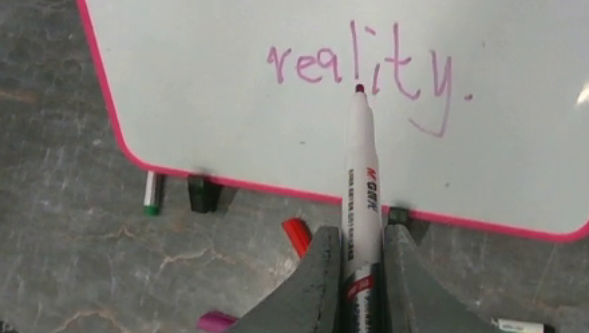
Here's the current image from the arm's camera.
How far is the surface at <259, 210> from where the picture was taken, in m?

0.453

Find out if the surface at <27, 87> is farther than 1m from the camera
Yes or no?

No.

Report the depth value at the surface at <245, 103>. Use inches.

15.6

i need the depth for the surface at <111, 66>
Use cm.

42.1

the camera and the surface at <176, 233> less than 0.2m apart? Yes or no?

No.

